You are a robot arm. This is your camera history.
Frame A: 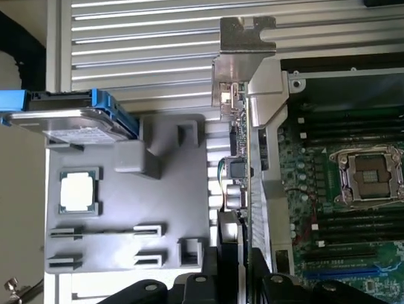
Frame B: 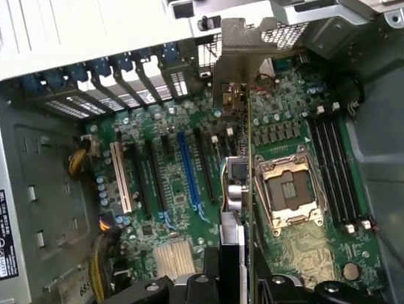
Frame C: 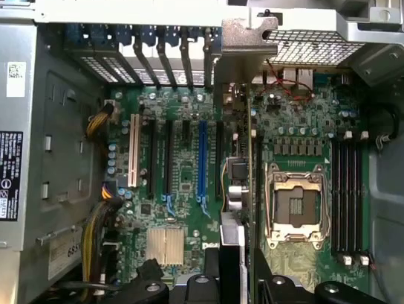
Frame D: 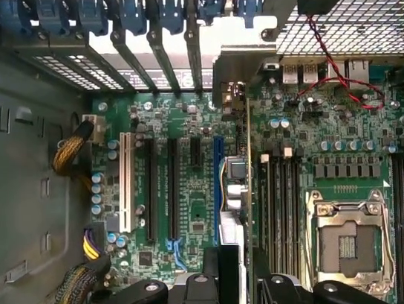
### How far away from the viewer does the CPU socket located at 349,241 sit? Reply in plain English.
It's 26.0 cm away.

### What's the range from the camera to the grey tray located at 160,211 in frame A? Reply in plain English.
Roughly 39.5 cm.

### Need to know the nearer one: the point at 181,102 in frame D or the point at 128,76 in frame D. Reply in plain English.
Should be the point at 128,76 in frame D.

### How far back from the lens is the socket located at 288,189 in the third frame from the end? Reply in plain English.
The socket located at 288,189 in the third frame from the end sits about 36.1 cm away.

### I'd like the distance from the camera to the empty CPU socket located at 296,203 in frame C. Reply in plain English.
Around 35.3 cm.

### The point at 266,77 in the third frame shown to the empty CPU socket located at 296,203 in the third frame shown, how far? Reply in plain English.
Roughly 15.8 cm.

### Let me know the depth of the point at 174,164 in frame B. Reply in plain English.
Maybe 36.8 cm.

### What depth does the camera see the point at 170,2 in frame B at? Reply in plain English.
It's about 35.2 cm away.

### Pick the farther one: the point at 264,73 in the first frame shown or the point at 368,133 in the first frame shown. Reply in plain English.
The point at 368,133 in the first frame shown is the farther one.

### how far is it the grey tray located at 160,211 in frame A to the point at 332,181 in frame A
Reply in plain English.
Close to 23.2 cm.

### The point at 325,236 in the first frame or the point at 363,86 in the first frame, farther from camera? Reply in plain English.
Farther: the point at 325,236 in the first frame

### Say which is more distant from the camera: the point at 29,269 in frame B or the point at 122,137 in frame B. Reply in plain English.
The point at 122,137 in frame B, it's more distant.

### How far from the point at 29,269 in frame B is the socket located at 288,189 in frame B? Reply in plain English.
I get 27.8 cm.

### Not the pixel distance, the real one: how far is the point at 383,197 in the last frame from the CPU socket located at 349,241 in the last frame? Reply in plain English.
Around 5.1 cm, point to point.

